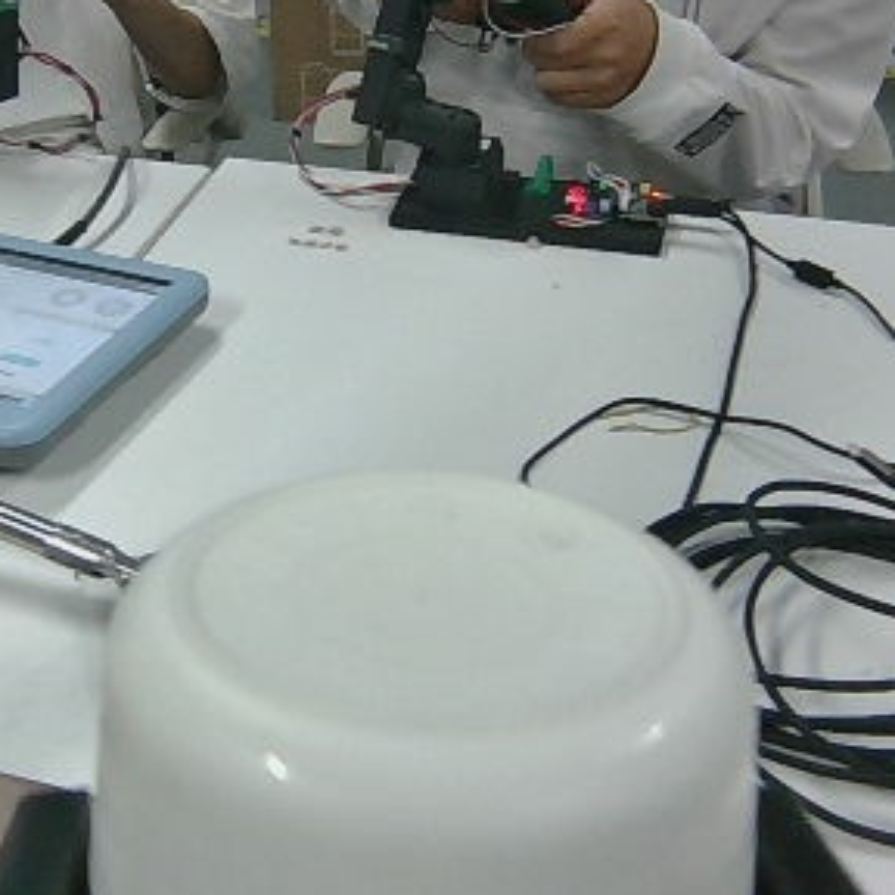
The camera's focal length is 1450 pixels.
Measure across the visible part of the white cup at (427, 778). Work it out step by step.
Actual span: about 5.5 cm
Opposite edges: (97, 778), (753, 778)
Apparent span = 753 - 97 = 656 px
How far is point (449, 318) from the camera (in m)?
0.954
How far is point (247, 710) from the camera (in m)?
0.113
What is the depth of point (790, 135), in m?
1.269
